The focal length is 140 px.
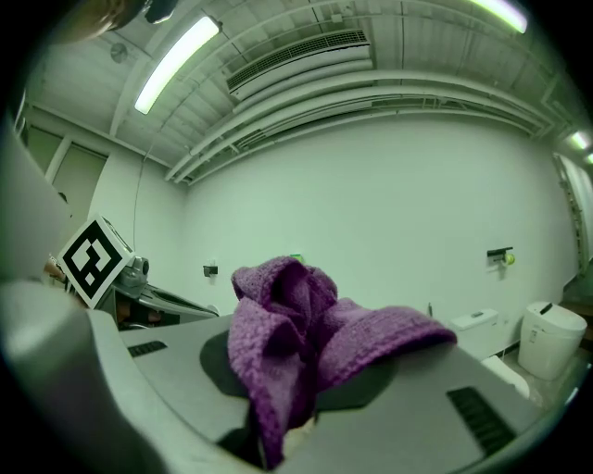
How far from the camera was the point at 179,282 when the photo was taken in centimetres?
184.1

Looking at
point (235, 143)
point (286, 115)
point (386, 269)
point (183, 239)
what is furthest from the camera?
point (183, 239)

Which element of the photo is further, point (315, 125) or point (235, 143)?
point (235, 143)

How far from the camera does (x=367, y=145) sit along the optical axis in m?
1.086

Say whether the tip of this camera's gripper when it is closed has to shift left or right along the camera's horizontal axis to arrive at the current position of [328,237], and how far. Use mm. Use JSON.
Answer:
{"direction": "right", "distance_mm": 248}

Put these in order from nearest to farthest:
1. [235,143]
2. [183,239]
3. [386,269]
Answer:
[386,269]
[235,143]
[183,239]

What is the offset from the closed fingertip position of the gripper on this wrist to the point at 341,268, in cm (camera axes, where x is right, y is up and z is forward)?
(33.7, -18.9, 93.8)

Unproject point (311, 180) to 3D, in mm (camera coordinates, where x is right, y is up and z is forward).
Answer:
(121, 541, 1247)

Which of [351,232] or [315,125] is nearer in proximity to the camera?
[351,232]

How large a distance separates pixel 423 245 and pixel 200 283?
2.510 m

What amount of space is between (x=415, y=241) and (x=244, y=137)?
2.083m

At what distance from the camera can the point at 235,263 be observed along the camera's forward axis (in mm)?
1452

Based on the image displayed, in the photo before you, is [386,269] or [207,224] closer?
[386,269]

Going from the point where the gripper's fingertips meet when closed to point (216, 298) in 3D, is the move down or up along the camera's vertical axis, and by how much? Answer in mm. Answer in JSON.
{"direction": "down", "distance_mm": 703}

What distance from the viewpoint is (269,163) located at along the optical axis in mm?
1481

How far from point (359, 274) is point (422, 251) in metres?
0.506

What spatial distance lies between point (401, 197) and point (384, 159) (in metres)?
0.378

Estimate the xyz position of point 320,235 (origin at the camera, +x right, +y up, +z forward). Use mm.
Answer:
(176, 18, 1145)

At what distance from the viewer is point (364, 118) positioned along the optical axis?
44.22 inches

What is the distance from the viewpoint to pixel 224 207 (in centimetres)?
165.5

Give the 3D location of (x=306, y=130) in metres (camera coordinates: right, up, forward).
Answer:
(0.077, 1.118, 1.252)

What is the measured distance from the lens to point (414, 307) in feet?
2.609

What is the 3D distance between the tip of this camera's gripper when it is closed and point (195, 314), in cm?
11.2

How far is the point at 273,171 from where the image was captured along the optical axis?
1.431 meters

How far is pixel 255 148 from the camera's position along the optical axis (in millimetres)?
1486

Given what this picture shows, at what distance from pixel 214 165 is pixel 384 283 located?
8.719ft

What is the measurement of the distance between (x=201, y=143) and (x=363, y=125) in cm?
185.7
